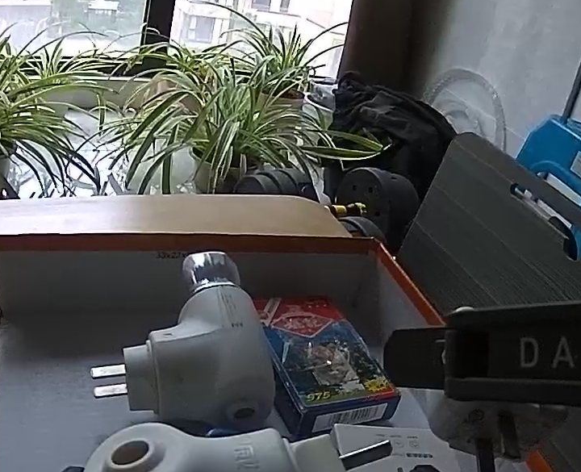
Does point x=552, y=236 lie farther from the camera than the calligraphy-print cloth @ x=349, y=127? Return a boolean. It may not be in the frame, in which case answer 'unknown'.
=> unknown
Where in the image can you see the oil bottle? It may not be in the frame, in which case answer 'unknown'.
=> unknown
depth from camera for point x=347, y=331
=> about 32.0 centimeters
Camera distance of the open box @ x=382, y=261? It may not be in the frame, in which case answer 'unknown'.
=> about 35.5 centimeters
